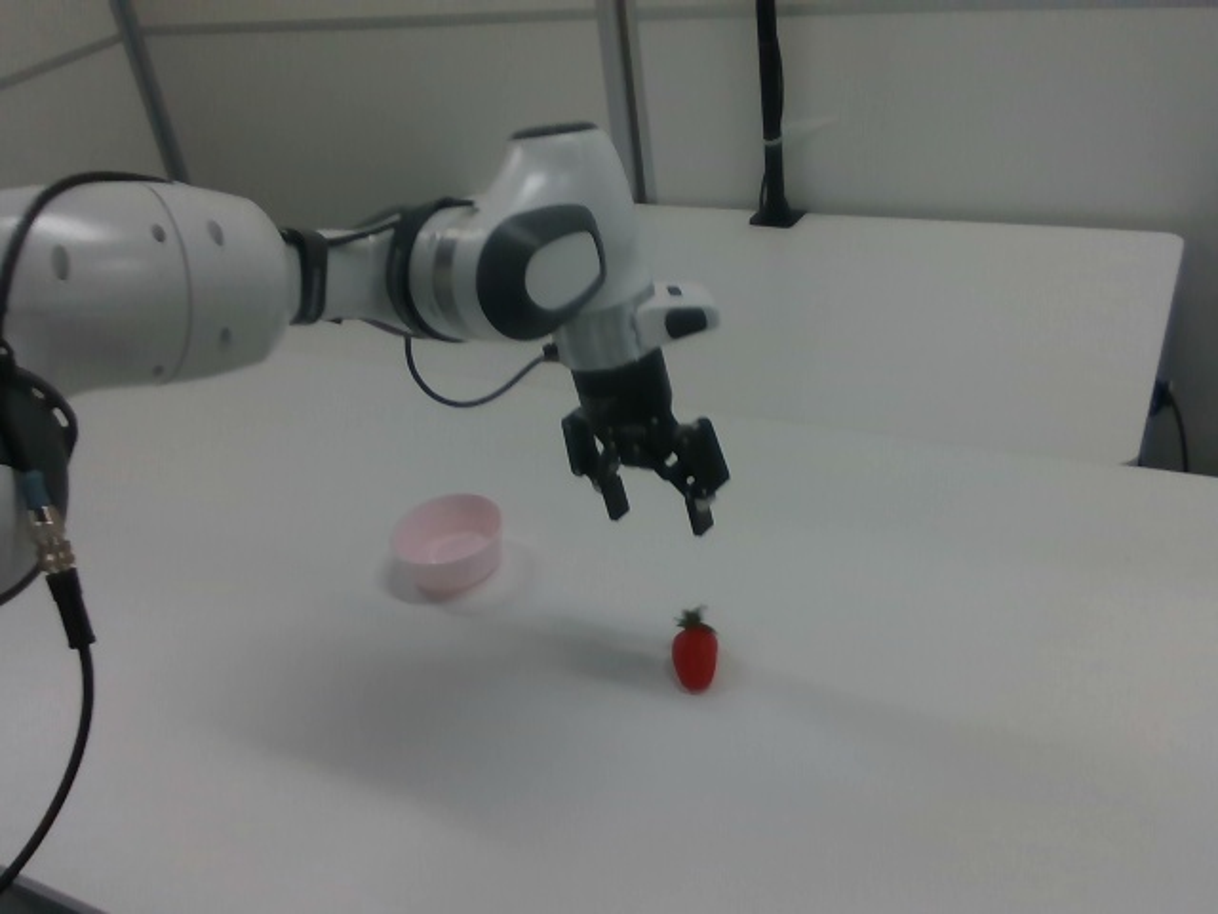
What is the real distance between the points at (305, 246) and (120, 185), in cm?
18.2
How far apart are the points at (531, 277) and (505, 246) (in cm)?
2.7
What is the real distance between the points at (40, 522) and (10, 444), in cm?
3.8
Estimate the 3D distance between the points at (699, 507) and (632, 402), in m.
0.11
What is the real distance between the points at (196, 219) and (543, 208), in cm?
25.6
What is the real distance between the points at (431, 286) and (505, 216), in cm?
7.2
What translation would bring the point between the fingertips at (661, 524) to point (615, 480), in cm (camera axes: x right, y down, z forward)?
-3.9, -3.7, 1.5
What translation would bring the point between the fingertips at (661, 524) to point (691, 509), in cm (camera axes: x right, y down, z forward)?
2.2, -1.5, -5.1
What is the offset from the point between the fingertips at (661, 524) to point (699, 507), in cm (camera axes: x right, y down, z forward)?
2.9, -1.7, -5.2
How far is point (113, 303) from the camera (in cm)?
57.0
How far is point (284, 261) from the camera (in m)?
0.65
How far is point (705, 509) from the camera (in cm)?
93.9
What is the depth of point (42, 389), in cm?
54.1
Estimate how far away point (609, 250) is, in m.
0.84
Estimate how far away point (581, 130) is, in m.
0.81
